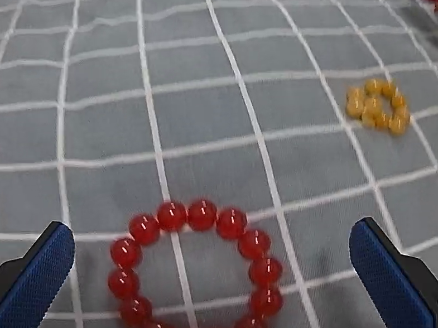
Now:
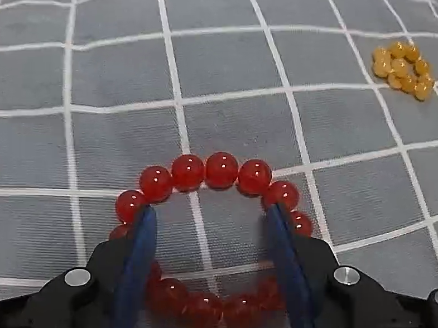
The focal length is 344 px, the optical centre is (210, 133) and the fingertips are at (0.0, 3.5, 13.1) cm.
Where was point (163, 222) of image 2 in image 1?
[150, 262]
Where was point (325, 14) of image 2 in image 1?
[300, 59]
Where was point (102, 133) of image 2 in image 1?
[92, 184]
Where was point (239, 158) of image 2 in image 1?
[217, 203]
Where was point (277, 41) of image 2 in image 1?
[251, 91]
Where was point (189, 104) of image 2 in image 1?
[169, 156]
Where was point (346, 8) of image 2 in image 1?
[322, 51]
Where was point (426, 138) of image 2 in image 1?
[400, 171]
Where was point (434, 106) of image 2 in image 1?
[410, 139]
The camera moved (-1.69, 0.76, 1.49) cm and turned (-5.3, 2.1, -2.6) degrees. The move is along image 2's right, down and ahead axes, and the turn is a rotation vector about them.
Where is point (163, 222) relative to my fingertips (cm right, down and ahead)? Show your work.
Match in image 1: (150, 262)
Lens distortion: too large to triangulate
Depth by eye ~ 12.8 cm
Right of the camera = (x - centre x) * depth / focal length = (163 - 210) * 12.8 / 344 = -1.7 cm
Down from the camera = (y - centre y) * depth / focal length = (222 - 133) * 12.8 / 344 = 3.3 cm
Offset = (right, down, depth) - fingertips = (-1.7, 3.3, 12.8) - (0.0, 3.5, 13.1) = (-1.7, -0.2, -0.3) cm
Between the fingers? yes
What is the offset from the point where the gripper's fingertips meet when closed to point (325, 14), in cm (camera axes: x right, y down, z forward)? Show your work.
Match in image 1: (300, 59)
Lens distortion: too large to triangulate
Depth by eye ~ 18.4 cm
Right of the camera ~ 6.6 cm
Down from the camera ~ -6.9 cm
Offset = (right, down, depth) - fingertips = (6.6, -6.9, 18.4) - (0.0, 3.5, 13.1) = (6.6, -10.4, 5.3) cm
Between the fingers? no
